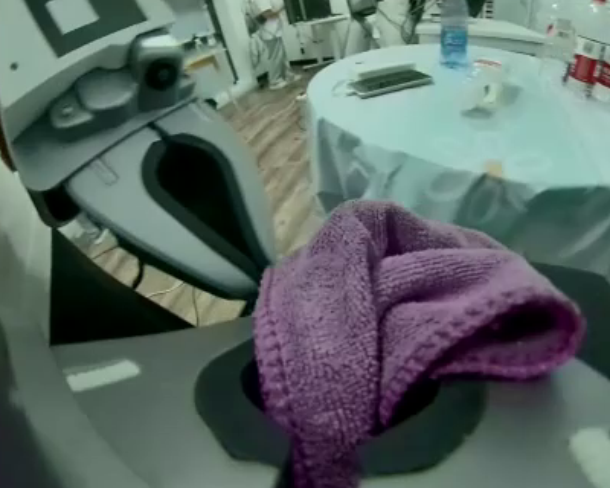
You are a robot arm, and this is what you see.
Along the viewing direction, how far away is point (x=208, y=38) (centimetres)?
181.0 cm

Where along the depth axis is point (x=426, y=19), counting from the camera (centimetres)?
75.7 cm

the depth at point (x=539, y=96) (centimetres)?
22.8 cm

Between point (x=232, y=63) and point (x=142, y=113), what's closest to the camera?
Point (x=142, y=113)

